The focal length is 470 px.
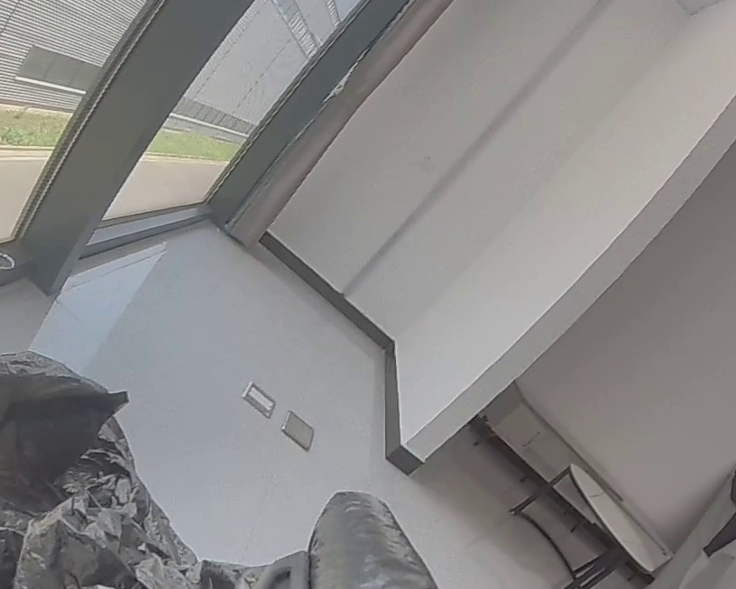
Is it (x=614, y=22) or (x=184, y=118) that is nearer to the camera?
(x=184, y=118)

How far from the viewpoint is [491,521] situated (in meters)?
2.14

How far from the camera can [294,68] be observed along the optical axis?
7.058 feet

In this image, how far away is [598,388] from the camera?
9.382ft

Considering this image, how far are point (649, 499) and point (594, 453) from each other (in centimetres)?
71.0

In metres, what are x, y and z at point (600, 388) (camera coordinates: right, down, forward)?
(1.507, 0.585, 2.863)

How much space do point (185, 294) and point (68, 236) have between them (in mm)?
654

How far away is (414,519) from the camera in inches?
64.33

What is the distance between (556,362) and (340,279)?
4.723 feet

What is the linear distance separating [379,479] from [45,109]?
1576 millimetres

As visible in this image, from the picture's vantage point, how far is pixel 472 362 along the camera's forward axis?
1893 millimetres

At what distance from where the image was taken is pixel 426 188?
9.004ft

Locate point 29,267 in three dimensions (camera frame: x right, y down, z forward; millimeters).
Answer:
(-894, -81, 1042)

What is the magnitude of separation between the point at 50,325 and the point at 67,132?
49.4 centimetres

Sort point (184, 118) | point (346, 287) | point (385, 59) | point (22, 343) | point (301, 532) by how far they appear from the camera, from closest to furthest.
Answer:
point (22, 343) → point (301, 532) → point (184, 118) → point (385, 59) → point (346, 287)

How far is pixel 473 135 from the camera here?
2663mm

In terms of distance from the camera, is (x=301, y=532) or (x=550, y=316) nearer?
(x=301, y=532)

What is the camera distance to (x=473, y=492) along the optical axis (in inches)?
89.39

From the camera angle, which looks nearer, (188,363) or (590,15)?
(188,363)

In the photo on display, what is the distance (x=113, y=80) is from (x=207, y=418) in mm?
922

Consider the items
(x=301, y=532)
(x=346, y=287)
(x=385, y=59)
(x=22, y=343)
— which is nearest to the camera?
(x=22, y=343)

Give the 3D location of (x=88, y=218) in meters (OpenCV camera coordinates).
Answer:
(-0.691, -0.198, 1.032)

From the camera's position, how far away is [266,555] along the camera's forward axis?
38.97 inches
